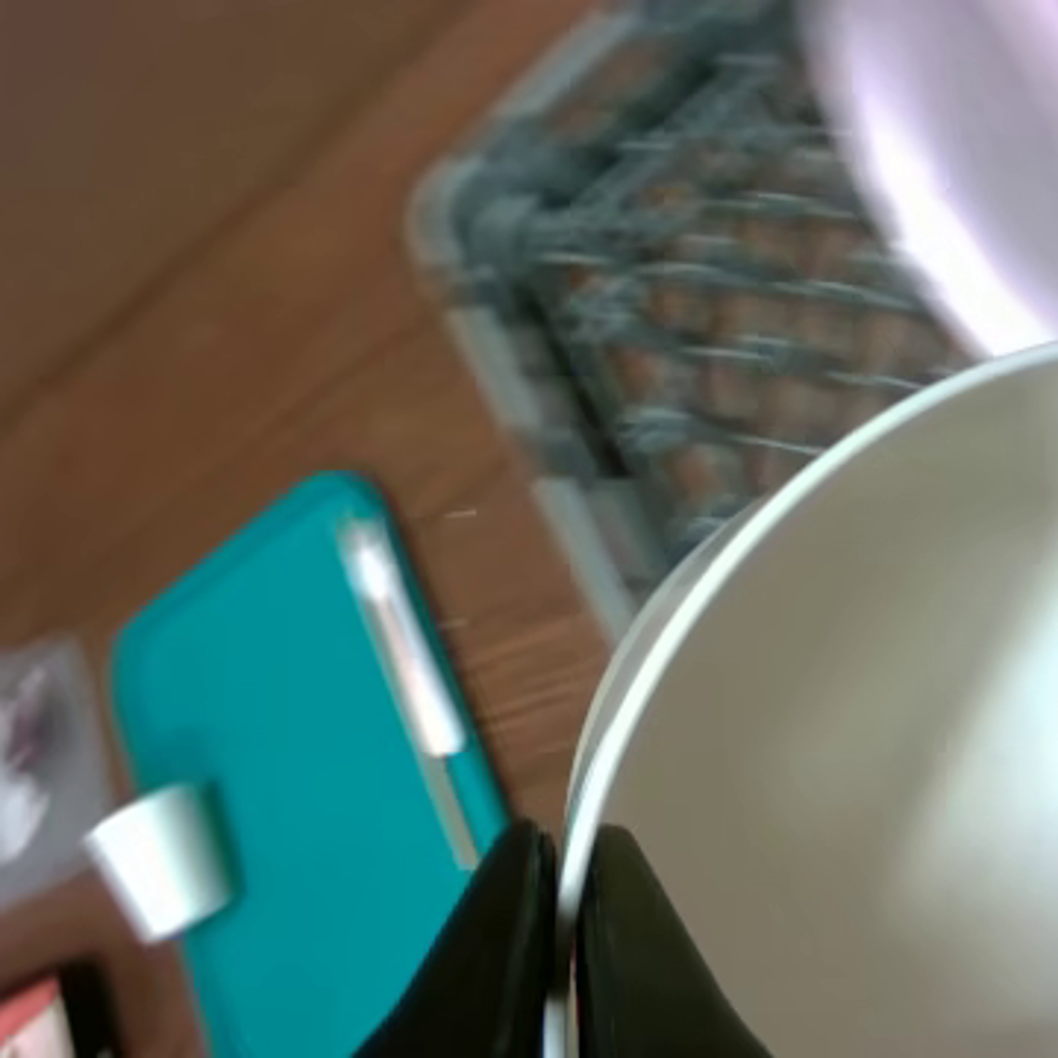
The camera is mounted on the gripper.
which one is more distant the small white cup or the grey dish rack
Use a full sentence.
As for the small white cup and the grey dish rack, the farther away is the small white cup.
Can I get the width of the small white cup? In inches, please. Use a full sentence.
The real width of the small white cup is roughly 3.0 inches.
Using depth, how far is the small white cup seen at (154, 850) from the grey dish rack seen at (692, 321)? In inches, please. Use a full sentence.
Measured in 3D, the distance from the small white cup seen at (154, 850) to the grey dish rack seen at (692, 321) is 19.5 inches.
